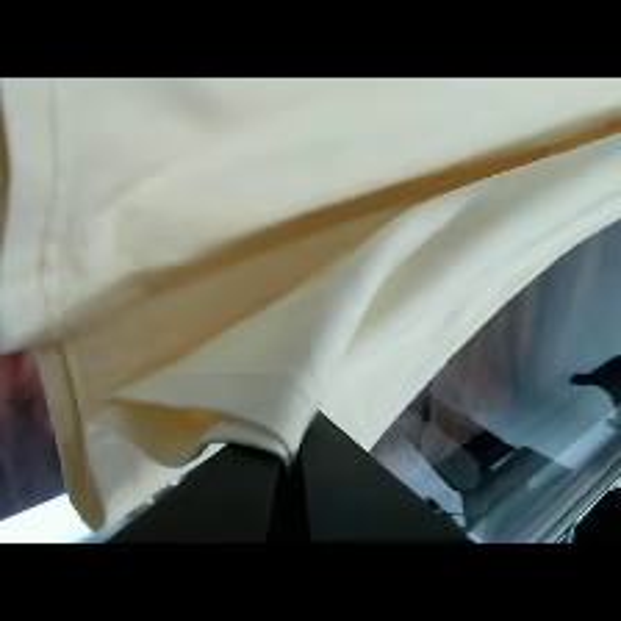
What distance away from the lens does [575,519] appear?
0.710m

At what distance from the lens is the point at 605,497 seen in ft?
2.463
